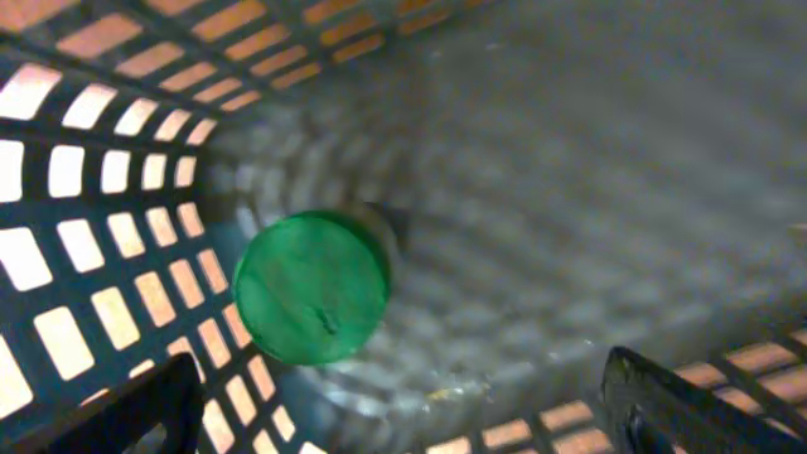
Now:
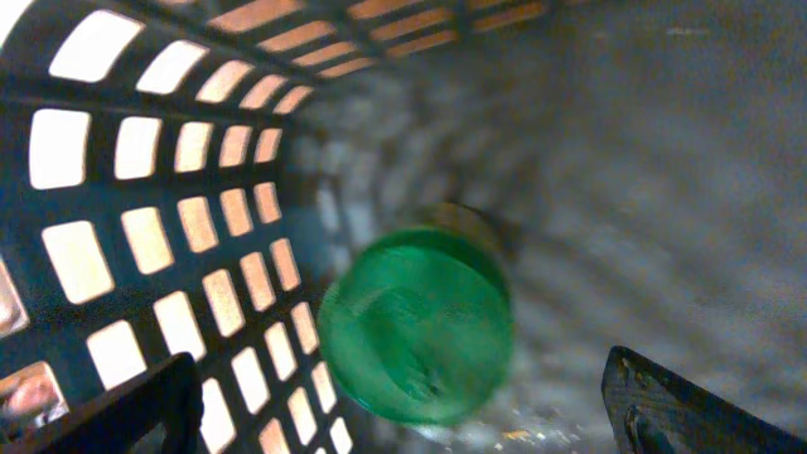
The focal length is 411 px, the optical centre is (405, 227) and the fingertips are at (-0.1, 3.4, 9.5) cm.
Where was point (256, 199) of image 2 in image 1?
[180, 217]
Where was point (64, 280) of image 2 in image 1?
[11, 272]
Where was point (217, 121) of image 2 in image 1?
[135, 150]
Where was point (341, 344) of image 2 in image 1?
[250, 307]
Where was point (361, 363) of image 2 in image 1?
[270, 321]
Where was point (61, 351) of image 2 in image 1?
[11, 327]
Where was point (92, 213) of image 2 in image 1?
[32, 222]
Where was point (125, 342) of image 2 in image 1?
[67, 324]
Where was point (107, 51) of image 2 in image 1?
[35, 95]
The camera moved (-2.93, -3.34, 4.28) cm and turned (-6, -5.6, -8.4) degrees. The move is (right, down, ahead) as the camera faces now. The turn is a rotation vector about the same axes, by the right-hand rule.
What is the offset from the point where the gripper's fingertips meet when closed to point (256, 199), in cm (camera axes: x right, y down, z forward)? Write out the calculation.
Match in image 1: (180, 217)
Lens distortion: small
With the camera's turn undone = (180, 217) rotated by (6, 5.6, 8.4) degrees = (234, 146)
Shift in y = 146 − 199 = -53 px
Pixels from centre = 146 − 227 = -81 px
Depth = (focal length × move down − pixels from centre × move ahead) / shift = (411 × (-3.34) − (-81) × 4.28) / (-53) = (-1372.74 − (-346.68)) / (-53) = -1026.06 / (-53) = 19.4 cm
Right of the camera = (x − centre x) × depth / focal length = (256 − 405) × 19.4 / 411 = -7.0 cm
Down from the camera = (y − centre y) × depth / focal length = (199 − 227) × 19.4 / 411 = -1.3 cm
From the fingertips = (right, down, depth) − fingertips = (-7.0, -1.3, 19.4) − (-0.1, 3.4, 9.5) = (-6.9, -4.7, 9.9) cm
Between the fingers? no
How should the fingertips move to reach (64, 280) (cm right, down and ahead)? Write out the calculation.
Match in image 1: (11, 272)
Lens distortion: small
With the camera's turn undone = (11, 272) rotated by (6, 5.6, 8.4) degrees = (82, 177)
Shift in y = 177 − 280 = -103 px
Pixels from centre = 177 − 227 = -50 px
Depth = (focal length × move down − pixels from centre × move ahead) / shift = (411 × (-3.34) − (-50) × 4.28) / (-103) = (-1372.74 − (-214)) / (-103) = -1158.74 / (-103) = 11.2 cm
Right of the camera = (x − centre x) × depth / focal length = (64 − 405) × 11.2 / 411 = -9.3 cm
Down from the camera = (y − centre y) × depth / focal length = (280 − 227) × 11.2 / 411 = 1.4 cm
From the fingertips = (right, down, depth) − fingertips = (-9.3, 1.4, 11.2) − (-0.1, 3.4, 9.5) = (-9.2, -2.0, 1.7) cm
Between the fingers? no
